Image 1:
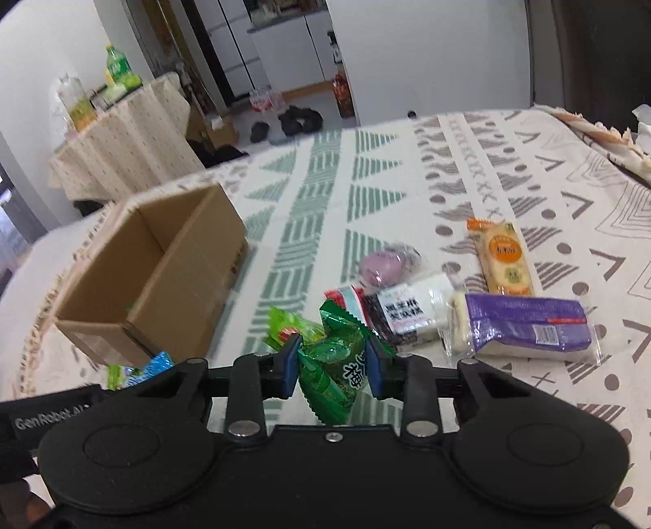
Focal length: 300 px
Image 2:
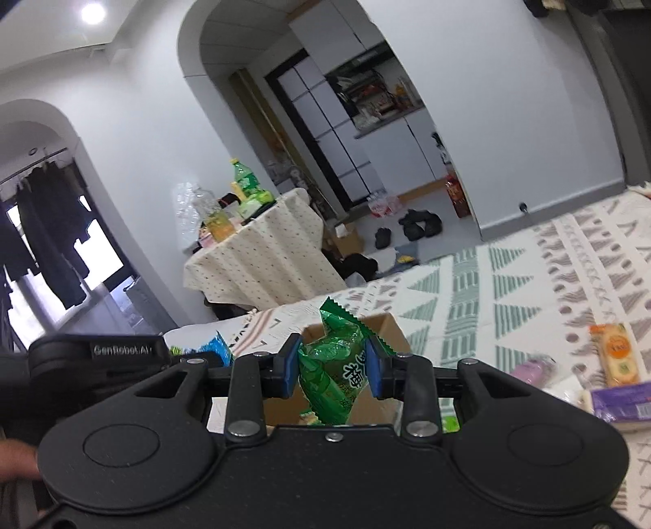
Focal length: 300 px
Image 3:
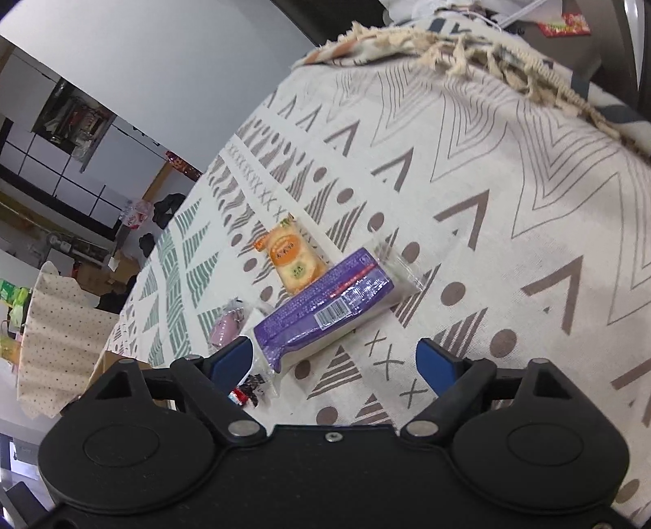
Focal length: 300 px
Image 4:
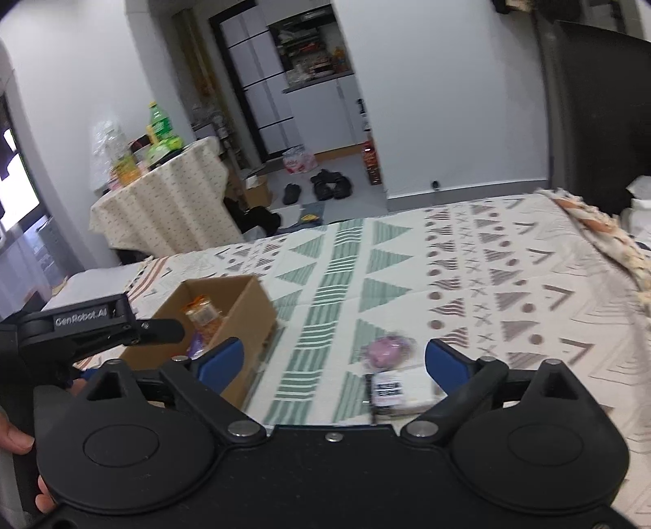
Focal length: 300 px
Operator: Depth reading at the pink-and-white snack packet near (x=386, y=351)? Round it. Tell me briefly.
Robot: 33 centimetres or so.
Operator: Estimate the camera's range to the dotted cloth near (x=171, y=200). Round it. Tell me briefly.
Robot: Looks like 89 centimetres.
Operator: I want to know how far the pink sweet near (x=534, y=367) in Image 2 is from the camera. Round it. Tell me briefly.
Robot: About 27 centimetres.
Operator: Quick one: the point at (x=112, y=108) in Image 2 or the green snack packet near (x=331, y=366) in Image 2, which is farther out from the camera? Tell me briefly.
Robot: The point at (x=112, y=108) in Image 2.
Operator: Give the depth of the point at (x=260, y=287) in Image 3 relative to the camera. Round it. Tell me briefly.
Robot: About 30 centimetres.
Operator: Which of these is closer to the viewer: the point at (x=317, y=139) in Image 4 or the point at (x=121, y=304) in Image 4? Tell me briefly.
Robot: Closer: the point at (x=121, y=304) in Image 4
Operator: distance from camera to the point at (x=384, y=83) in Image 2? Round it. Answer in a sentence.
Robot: It's 262 centimetres away.
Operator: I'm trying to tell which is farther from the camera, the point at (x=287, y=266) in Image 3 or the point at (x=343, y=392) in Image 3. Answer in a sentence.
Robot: The point at (x=287, y=266) in Image 3 is the farther one.
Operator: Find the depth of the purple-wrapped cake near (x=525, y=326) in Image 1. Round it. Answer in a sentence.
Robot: The camera is 16 centimetres from the purple-wrapped cake near (x=525, y=326) in Image 1.
